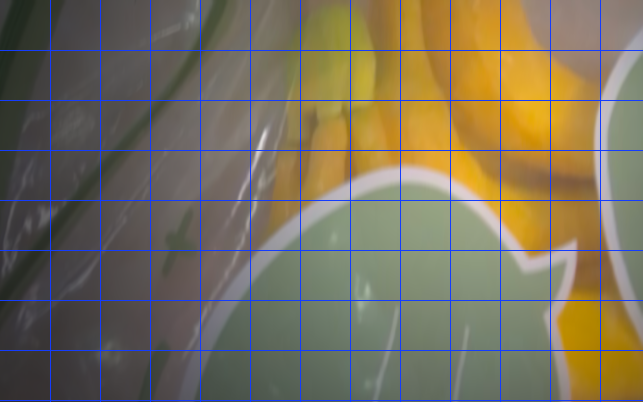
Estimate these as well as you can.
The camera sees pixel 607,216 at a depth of seventeen centimetres.
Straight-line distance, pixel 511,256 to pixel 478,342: three centimetres.
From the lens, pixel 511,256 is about sixteen centimetres away.
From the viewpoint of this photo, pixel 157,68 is seventeen centimetres away.
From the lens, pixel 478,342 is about sixteen centimetres away.
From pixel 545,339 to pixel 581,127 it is seven centimetres.
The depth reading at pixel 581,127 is seventeen centimetres.
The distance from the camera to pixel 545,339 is sixteen centimetres.
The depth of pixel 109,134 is sixteen centimetres.
